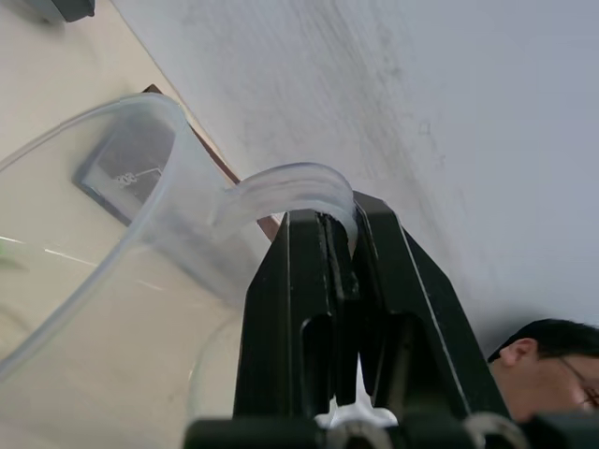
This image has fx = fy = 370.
Estimate the camera's range to the spot at (285, 60). Reply in plain English.

The distance from the camera to the spot at (285, 60) is 56.9cm.

Estimate the camera's range to the spot at (366, 163). Reply in plain English.

The distance from the camera to the spot at (366, 163) is 63.5cm.

Estimate the camera's range to the spot at (342, 37). Reply in plain English.

The distance from the camera to the spot at (342, 37) is 54.7cm.

